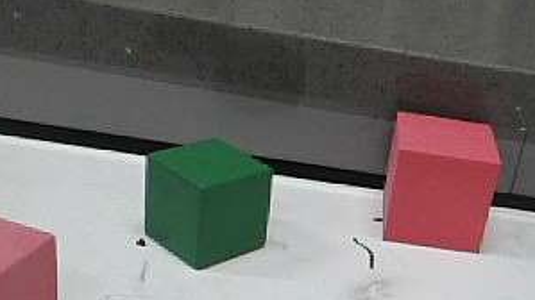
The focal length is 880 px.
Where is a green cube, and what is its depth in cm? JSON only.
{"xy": [206, 190], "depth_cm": 44.1}
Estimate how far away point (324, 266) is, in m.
0.486
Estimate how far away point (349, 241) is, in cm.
51.5
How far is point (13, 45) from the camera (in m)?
0.543
